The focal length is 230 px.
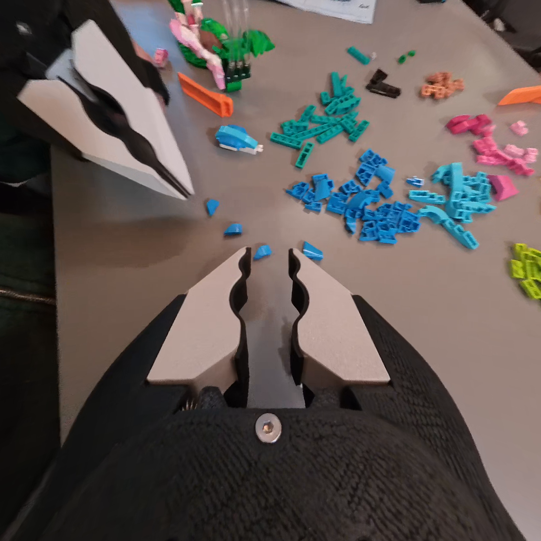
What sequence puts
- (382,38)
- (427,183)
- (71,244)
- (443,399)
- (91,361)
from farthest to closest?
(382,38)
(427,183)
(71,244)
(91,361)
(443,399)

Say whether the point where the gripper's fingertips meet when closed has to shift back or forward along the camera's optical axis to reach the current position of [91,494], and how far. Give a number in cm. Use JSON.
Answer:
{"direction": "back", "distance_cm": 11.2}

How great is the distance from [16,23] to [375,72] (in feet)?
1.036

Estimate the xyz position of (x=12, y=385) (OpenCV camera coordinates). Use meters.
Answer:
(-0.185, 0.082, 0.163)

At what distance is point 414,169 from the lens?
230 mm

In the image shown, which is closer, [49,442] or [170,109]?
[49,442]

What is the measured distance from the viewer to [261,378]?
15.8 centimetres

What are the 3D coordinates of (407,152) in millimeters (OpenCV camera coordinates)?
(143, -123, 238)

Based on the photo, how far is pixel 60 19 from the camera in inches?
5.05

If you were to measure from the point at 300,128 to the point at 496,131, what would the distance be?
22.5 cm

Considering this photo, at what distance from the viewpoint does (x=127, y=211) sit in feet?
0.642

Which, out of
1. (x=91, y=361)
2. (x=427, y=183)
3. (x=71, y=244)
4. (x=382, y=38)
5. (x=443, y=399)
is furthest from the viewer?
(x=382, y=38)

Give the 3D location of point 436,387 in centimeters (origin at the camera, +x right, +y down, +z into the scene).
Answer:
(4.5, 3.2, 6.2)

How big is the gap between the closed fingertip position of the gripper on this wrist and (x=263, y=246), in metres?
0.034

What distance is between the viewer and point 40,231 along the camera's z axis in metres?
0.202

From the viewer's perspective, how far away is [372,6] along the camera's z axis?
0.326m

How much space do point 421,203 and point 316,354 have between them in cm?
21.6

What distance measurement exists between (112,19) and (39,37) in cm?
4.1

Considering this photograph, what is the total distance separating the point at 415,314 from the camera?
0.180m

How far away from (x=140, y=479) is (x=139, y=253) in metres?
0.171

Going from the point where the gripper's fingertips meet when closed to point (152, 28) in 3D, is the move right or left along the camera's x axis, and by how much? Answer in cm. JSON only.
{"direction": "left", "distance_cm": 14.7}

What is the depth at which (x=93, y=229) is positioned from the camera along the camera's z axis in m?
0.188

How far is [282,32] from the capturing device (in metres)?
0.296

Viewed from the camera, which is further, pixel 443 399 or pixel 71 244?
pixel 71 244

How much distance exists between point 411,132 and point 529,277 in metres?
0.178

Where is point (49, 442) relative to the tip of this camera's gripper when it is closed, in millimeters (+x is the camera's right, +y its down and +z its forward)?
(-186, 158, 38)

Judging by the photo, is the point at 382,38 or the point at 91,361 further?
the point at 382,38
